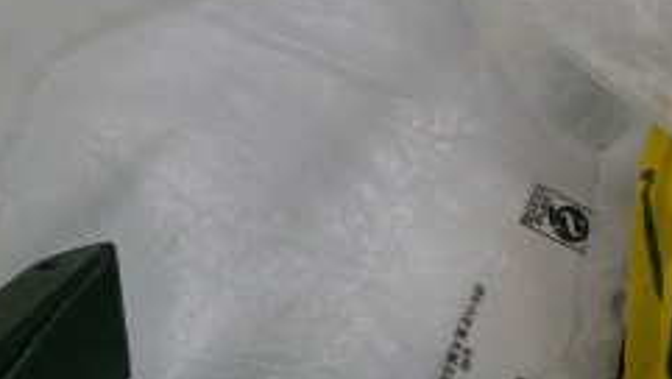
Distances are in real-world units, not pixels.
How long would a straight line from pixel [341, 346] to pixel [288, 199] be?
Answer: approximately 1.8 in
is pixel [341, 346] more distant from the lens than pixel [578, 59]
Answer: yes
For this image, determine the depth of pixel [383, 327].
Answer: approximately 6.5 in
At what distance from the camera does pixel [503, 358] appear?
Answer: approximately 6.6 in
